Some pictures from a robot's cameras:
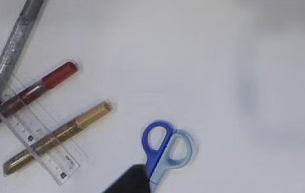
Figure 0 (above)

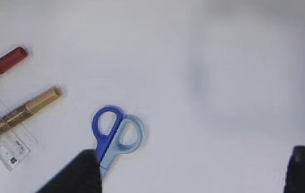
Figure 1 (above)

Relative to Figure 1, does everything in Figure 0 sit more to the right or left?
right

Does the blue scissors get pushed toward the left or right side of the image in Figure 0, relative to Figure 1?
right

